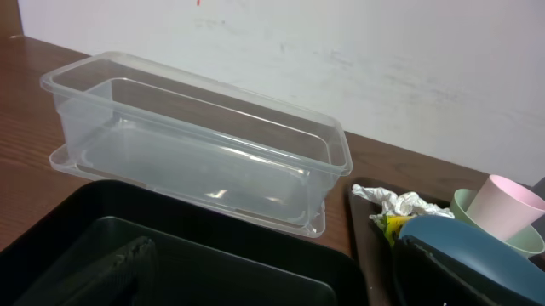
For the jaws to reach the black tray located at (232, 263), they need to travel 4.1 centimeters left, 14.2 centimeters down and 12.3 centimeters forward.
